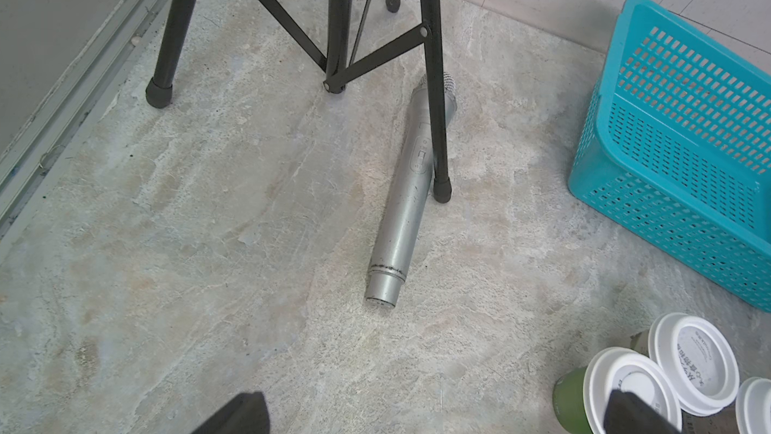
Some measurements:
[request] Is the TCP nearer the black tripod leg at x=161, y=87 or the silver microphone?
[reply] The silver microphone
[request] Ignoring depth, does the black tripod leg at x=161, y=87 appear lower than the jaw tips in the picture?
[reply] No
